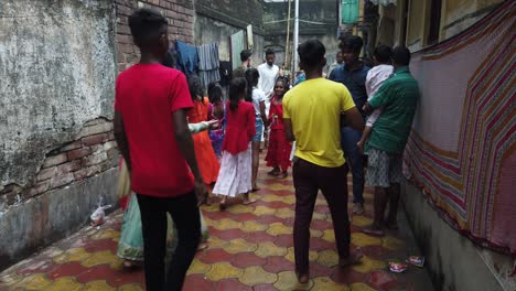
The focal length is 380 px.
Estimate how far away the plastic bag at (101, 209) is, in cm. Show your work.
Opposite edges: (102, 198), (90, 223)
Physical size: about 30.1 cm
Size in pixels = sqrt((102 - 90)^2 + (223 - 198)^2) = 28 px
Distance = focal length * physical size / size in pixels = 380 * 30.1 / 28 = 408.5 cm
